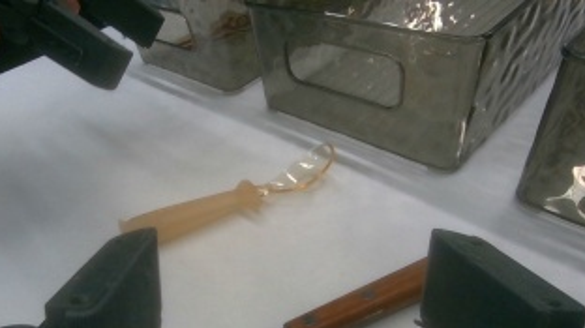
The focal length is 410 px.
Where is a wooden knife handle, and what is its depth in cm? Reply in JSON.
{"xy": [385, 295], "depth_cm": 16.8}
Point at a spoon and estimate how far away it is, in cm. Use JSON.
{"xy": [186, 216], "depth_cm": 23.1}
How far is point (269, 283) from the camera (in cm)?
19.9
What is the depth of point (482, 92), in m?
0.20
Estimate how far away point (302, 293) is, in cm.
19.2
